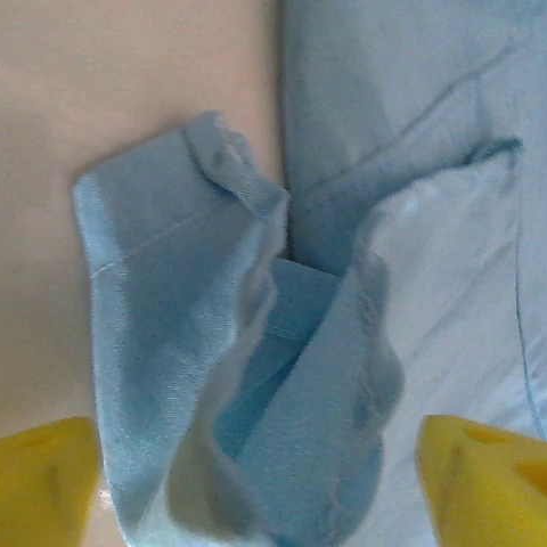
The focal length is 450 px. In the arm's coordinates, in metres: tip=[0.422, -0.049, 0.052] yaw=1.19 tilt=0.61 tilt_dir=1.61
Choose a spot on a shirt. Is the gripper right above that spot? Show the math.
Shirt: at (228, 343)
Spot straight below the gripper: (211, 399)
Offset right in the image ~ 0.007 m
Offset up in the image ~ 0.012 m
Image right, in the arm's axes = (cos(yaw), sin(yaw)) = (cos(1.19), sin(1.19)) = (0.372, 0.928)
Image up, in the arm's axes = (-sin(yaw), cos(yaw)) = (-0.928, 0.372)
Move = offset right * image right + offset up * image up = 0.007 * (0.372, 0.928) + 0.012 * (-0.928, 0.372) = (-0.009, 0.011) m
Target = tip + move = (0.422, -0.049) + (-0.009, 0.011) = (0.413, -0.038) m
Distance to move = sqrt((-0.009)**2 + 0.011**2) = 0.014 m
Lined up (within 0.02 m)? 0.014 < 0.02, so yes
